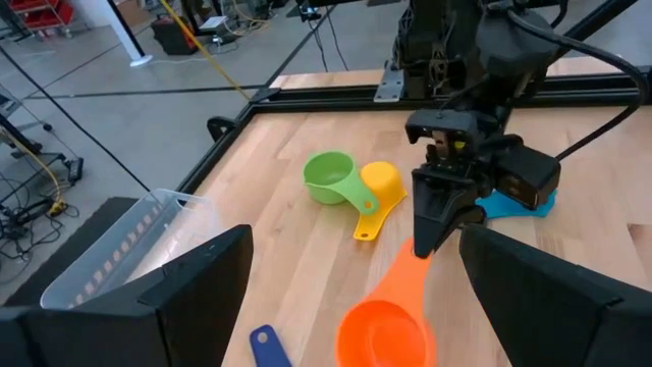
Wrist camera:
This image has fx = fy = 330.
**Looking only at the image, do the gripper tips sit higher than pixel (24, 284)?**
Yes.

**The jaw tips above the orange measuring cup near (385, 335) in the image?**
Yes.

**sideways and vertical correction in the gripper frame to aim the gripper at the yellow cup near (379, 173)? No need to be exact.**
6 cm right, 9 cm down.

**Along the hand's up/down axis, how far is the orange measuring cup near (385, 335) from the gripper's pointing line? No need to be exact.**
18 cm down.

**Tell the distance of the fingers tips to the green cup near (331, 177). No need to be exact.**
41 cm.

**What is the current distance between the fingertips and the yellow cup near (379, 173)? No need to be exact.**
37 cm.

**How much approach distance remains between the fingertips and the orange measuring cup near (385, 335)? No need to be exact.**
14 cm.

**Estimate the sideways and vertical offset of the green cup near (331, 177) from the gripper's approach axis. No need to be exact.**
1 cm left, 11 cm down.

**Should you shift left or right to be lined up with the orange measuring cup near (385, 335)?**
Right.

